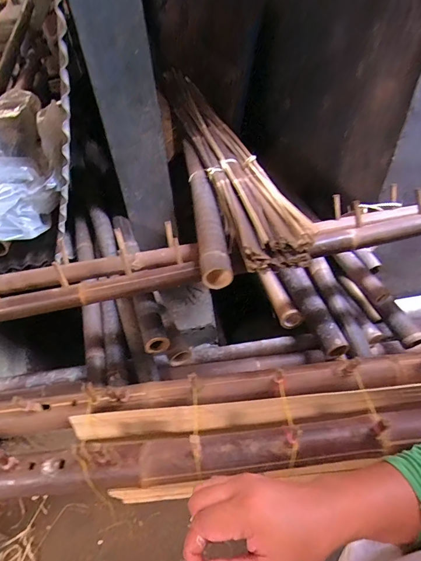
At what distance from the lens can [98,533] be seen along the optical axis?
50.44 inches

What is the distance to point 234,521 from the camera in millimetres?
284

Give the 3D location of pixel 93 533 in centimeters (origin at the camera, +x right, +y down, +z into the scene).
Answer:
(-43.5, 93.6, 128.2)

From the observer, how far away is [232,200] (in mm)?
952

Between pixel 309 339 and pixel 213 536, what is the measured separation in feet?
3.838

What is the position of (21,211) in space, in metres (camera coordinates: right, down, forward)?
(-0.652, -0.236, 1.192)

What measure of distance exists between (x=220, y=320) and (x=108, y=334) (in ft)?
2.754

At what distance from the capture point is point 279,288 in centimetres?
138.2

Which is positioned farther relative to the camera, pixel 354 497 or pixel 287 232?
pixel 287 232

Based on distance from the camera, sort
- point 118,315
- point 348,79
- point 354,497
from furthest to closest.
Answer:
point 118,315 → point 348,79 → point 354,497

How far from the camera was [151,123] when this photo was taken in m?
1.182

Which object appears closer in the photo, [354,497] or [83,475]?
[354,497]

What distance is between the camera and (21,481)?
0.604m

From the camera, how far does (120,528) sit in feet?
4.225

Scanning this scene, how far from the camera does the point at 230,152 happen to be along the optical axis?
1254 mm

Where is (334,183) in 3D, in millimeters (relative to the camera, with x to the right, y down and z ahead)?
(504, -393, 1401)

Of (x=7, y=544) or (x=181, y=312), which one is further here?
(x=181, y=312)

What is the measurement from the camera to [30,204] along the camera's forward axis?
1199mm

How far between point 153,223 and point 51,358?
4.288 feet

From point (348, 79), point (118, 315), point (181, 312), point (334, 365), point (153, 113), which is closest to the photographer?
point (334, 365)

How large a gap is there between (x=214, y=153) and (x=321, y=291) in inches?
25.53

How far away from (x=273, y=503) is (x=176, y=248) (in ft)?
2.342

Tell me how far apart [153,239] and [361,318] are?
910mm
